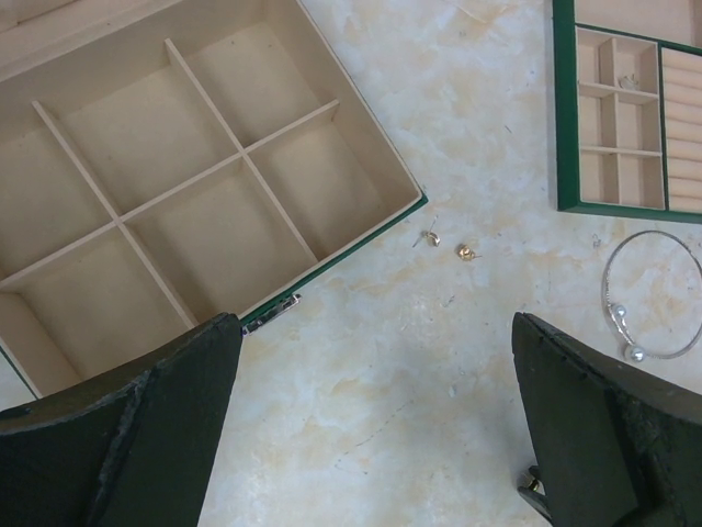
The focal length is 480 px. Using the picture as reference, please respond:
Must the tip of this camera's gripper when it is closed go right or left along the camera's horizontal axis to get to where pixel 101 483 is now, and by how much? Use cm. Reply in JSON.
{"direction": "left", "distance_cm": 4.7}

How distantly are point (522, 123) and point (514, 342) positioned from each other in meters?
0.28

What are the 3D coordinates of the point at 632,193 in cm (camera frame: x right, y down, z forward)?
(23.7, -5.9, 38.6)

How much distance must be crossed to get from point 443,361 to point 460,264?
7.3 centimetres

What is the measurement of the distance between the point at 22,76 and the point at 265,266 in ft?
0.53

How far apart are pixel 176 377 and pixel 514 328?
0.10m

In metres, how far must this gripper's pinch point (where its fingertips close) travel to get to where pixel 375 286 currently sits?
0.18

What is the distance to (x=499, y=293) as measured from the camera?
0.35 m

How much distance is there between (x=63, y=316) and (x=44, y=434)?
0.841ft

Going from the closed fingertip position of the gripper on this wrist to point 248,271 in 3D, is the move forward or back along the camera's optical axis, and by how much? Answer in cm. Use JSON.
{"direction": "forward", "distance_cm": 16.1}

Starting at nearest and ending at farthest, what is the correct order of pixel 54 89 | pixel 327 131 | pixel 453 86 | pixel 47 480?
pixel 47 480, pixel 54 89, pixel 327 131, pixel 453 86

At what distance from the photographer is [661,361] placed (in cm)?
38.2

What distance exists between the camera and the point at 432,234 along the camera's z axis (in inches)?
13.59

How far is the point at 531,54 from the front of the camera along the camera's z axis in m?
0.38

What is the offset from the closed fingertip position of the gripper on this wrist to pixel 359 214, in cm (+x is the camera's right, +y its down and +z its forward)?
(-0.1, -5.3, 18.3)

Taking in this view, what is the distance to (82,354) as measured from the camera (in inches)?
11.28

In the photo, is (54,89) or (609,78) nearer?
(54,89)

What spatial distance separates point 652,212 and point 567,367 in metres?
0.34

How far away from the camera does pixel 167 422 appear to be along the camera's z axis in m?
0.10

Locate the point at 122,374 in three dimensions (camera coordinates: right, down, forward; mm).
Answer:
(-46, 23, 98)

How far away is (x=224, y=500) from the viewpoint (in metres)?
0.30

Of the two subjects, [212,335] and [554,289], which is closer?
[212,335]

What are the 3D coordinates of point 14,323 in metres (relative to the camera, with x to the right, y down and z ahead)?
(-0.172, 0.031, 0.249)

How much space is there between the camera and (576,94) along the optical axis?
1.185 ft

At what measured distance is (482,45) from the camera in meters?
0.37

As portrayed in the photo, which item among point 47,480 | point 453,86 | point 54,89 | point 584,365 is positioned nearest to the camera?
point 47,480

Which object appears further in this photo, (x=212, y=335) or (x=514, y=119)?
(x=514, y=119)
